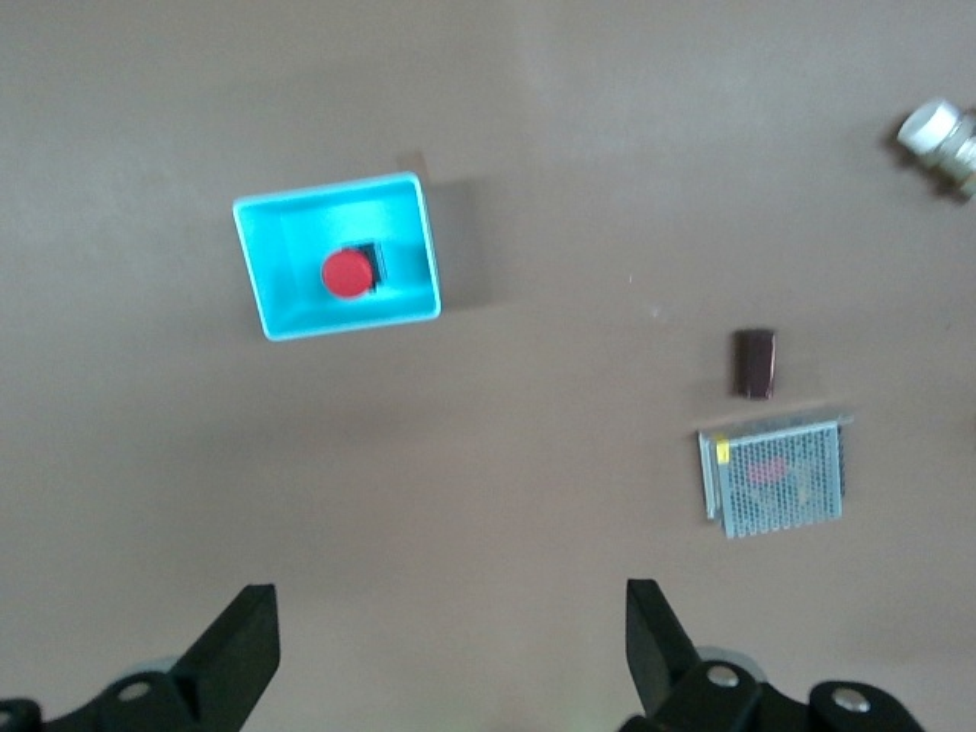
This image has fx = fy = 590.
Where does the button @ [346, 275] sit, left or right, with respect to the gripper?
Left
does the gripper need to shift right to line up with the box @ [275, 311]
No
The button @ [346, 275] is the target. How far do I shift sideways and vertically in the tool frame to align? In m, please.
Left 0.101m; up 0.111m
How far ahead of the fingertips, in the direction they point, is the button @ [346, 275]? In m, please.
0.296m
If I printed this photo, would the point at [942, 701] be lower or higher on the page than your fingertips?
Lower
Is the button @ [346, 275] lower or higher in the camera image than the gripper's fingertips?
Higher
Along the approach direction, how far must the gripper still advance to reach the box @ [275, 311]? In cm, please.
33.1cm
